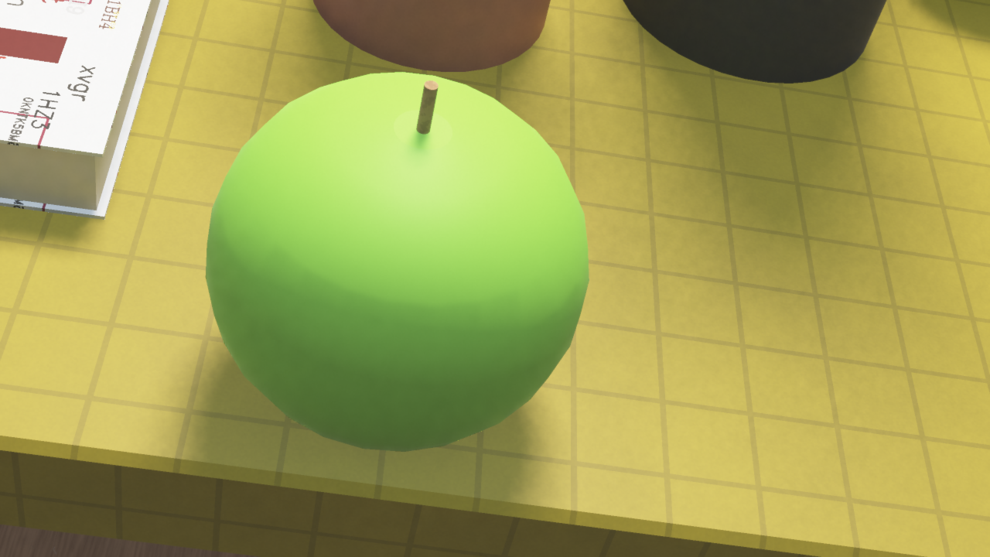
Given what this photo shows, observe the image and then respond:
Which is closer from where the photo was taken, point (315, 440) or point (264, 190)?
point (264, 190)

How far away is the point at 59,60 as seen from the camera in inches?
12.69

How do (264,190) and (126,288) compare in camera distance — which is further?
(126,288)

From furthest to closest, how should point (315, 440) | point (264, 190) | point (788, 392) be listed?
point (788, 392) → point (315, 440) → point (264, 190)

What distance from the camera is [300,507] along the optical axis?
286mm

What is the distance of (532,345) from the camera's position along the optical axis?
257mm

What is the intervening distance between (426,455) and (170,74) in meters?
0.127

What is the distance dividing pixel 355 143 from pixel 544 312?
0.045 m

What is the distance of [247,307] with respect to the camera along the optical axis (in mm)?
253

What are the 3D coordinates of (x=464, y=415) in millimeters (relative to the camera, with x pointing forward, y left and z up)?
(259, 5, -25)

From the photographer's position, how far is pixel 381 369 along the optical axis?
24.7cm

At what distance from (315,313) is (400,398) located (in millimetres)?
21

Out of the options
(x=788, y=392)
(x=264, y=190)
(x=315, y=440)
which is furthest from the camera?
(x=788, y=392)

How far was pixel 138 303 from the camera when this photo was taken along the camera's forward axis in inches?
11.96

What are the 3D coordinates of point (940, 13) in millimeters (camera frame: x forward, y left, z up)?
(436, -135, 80)

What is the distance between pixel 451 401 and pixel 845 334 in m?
0.120

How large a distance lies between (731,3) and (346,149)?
0.545 feet

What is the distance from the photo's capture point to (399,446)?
0.876ft

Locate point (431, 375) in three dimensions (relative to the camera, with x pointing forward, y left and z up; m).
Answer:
(0.249, 0.011, -0.017)

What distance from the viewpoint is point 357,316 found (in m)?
0.244

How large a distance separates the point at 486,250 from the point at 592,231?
0.100 m

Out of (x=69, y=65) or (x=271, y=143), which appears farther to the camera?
(x=69, y=65)

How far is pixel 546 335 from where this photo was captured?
0.851 ft
